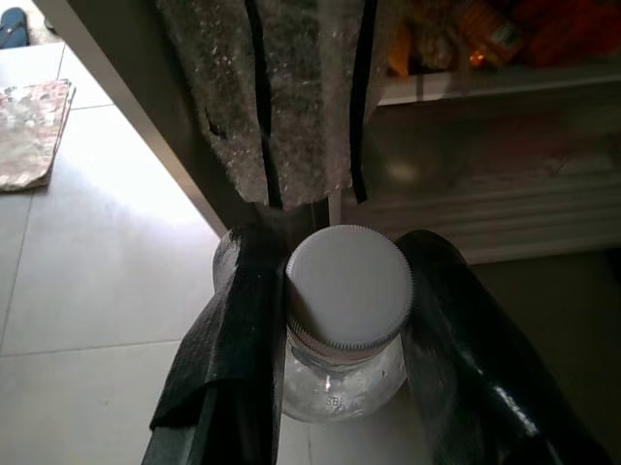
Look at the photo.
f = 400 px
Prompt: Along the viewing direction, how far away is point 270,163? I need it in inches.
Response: 12.4

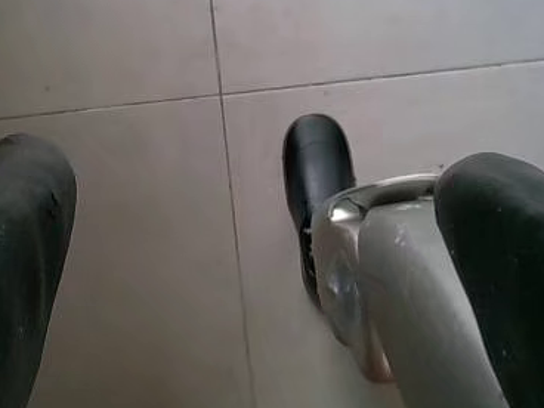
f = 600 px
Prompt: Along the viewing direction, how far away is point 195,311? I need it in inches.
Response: 27.8

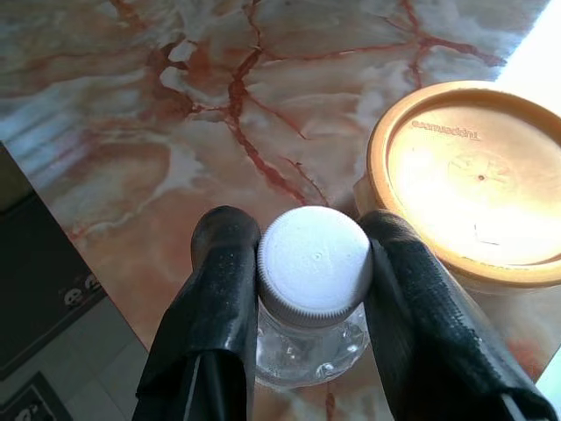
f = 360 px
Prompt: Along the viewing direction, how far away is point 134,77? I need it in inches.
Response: 12.6

